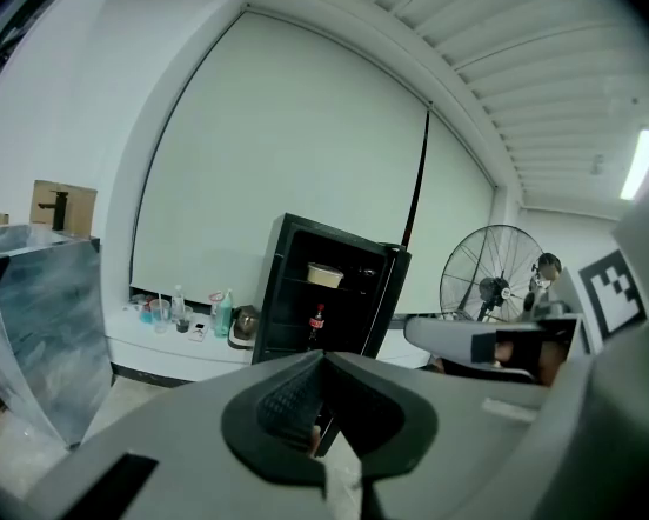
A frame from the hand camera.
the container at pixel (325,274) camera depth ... 54.0 cm
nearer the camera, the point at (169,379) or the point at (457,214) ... the point at (169,379)
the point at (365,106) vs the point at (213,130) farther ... the point at (365,106)
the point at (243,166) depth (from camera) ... 85.7 cm
